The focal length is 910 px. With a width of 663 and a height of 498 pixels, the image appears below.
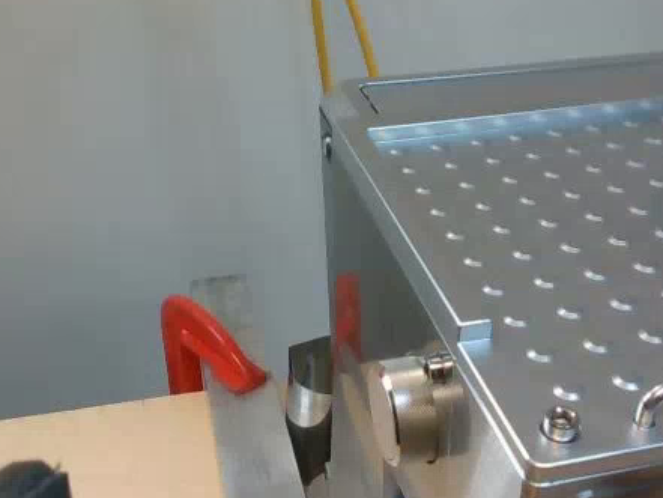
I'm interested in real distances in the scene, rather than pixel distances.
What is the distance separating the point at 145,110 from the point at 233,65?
0.280 ft

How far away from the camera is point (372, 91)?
16.55 inches

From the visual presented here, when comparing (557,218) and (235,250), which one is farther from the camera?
(235,250)

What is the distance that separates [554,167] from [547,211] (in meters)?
0.037

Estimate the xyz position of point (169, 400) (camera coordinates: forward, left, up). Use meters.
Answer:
(0.740, 0.132, -0.123)

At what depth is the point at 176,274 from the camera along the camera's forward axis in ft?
2.866

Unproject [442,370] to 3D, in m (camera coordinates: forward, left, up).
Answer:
(0.274, -0.034, -0.037)

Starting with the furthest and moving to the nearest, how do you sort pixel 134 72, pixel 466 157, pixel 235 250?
pixel 235 250 → pixel 134 72 → pixel 466 157

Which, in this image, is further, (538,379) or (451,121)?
(451,121)

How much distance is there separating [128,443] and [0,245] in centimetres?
23.3

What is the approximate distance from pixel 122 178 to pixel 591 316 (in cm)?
61.2

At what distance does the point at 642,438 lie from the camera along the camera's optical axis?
22.6cm

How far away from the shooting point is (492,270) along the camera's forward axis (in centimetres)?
29.6

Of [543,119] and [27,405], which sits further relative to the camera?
[27,405]

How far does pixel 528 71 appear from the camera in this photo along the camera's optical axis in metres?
0.437

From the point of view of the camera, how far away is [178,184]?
0.835 meters

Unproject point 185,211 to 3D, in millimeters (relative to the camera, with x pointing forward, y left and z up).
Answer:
(847, 133, 34)

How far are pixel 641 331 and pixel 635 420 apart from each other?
0.140 ft

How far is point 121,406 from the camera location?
2.414 ft

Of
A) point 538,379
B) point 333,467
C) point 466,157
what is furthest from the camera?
point 333,467

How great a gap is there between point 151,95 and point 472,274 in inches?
22.03

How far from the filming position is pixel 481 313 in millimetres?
264

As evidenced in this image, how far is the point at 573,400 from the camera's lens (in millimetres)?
240
